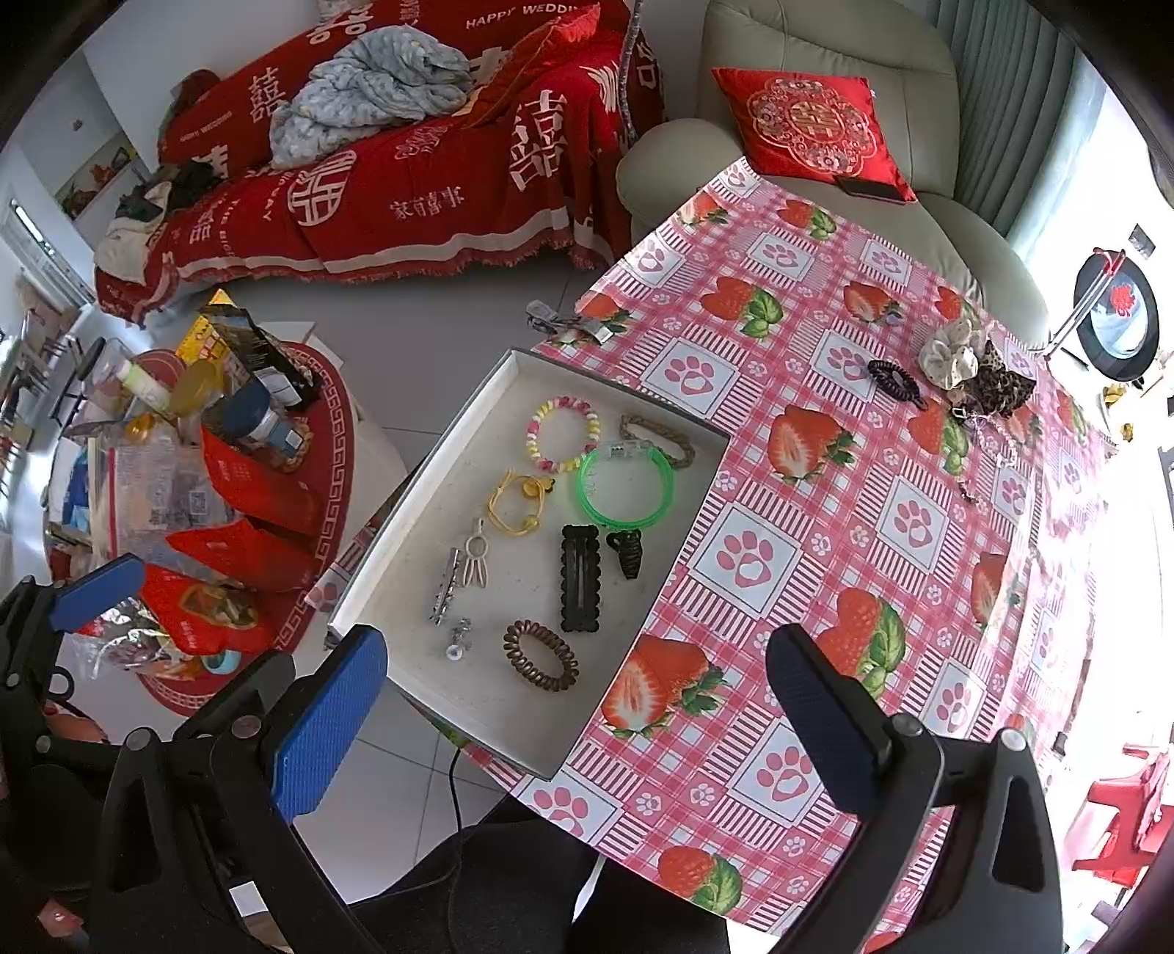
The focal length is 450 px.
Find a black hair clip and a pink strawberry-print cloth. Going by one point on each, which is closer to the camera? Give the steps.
Black hair clip: at (580, 541), depth ~ 34.2 cm
Pink strawberry-print cloth: at (735, 806), depth ~ 26.9 cm
Comparison: 26.9 < 34.2
Closer to the camera: pink strawberry-print cloth
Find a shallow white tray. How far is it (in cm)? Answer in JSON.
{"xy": [532, 726], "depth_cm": 30.2}
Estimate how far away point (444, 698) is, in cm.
31.6
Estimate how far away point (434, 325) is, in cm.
117.4
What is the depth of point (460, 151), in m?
0.83
